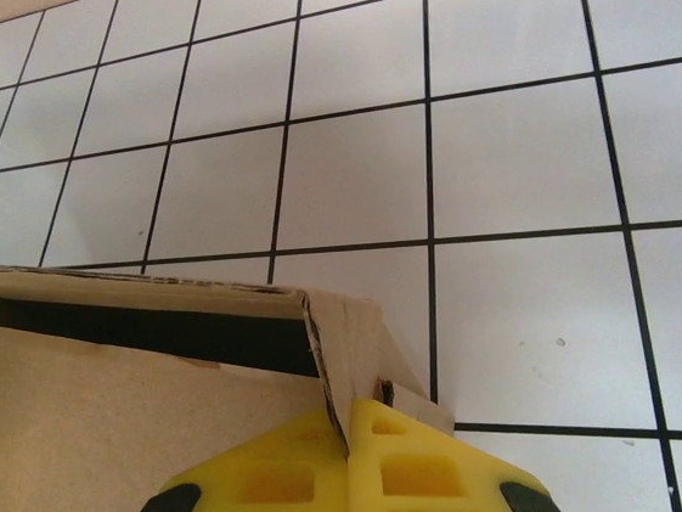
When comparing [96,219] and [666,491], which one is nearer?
[666,491]

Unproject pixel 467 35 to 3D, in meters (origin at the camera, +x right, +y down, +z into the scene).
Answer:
(0.085, -0.148, 0.323)

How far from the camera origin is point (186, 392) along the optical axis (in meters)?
0.112

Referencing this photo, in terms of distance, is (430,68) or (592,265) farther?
(430,68)

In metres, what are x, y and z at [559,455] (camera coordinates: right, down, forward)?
(0.101, 0.092, 0.220)

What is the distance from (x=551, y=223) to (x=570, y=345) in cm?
6.7

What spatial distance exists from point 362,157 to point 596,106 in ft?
0.457

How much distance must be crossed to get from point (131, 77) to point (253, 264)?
23.2cm

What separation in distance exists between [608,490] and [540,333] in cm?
7.3

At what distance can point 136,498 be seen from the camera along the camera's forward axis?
11.1cm

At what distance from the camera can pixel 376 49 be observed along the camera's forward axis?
34.3 cm

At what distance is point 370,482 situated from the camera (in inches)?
2.51

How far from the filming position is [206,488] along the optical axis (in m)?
0.063

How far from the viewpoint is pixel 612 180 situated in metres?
0.258

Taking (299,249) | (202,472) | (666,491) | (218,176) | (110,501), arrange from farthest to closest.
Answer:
(218,176) > (299,249) > (666,491) > (110,501) > (202,472)

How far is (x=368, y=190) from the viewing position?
0.302 metres

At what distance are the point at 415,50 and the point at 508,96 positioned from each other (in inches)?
3.02

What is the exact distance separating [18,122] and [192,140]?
209mm

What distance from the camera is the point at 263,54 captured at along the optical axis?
37.6cm

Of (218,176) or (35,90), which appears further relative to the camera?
(35,90)

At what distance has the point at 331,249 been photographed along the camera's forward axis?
295mm

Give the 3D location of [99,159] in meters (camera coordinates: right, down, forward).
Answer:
(-0.199, -0.079, 0.391)

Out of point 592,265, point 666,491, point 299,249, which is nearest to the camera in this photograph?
point 666,491
